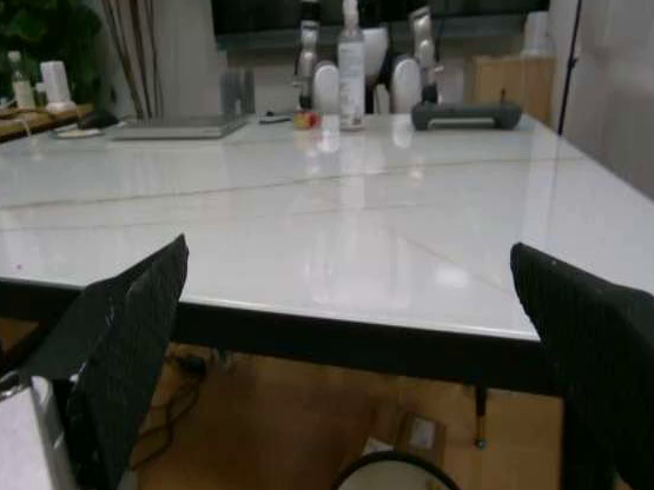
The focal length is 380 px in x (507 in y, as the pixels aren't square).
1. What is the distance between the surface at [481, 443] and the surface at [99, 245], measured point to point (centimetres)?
119.3 cm.
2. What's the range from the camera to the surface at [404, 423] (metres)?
1.042 m.
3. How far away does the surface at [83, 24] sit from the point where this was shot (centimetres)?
252.5 cm.
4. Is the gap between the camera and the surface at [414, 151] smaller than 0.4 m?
No.
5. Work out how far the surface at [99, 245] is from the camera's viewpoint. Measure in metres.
0.408 m.
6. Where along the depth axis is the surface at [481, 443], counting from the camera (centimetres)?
122.1 cm.
